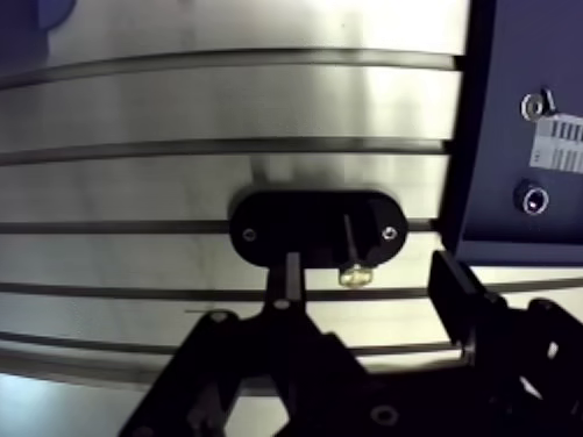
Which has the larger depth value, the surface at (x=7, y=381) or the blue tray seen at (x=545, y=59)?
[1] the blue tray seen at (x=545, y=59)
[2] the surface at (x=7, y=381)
2
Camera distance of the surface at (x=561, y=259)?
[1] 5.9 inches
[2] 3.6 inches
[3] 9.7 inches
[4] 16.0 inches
3
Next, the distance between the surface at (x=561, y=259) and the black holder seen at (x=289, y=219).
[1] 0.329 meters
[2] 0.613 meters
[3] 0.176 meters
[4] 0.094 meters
3
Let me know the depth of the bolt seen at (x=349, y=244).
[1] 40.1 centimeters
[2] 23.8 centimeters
2
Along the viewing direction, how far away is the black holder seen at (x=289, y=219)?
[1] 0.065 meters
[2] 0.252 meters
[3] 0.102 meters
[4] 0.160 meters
2
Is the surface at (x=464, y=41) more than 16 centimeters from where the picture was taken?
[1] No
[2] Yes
2
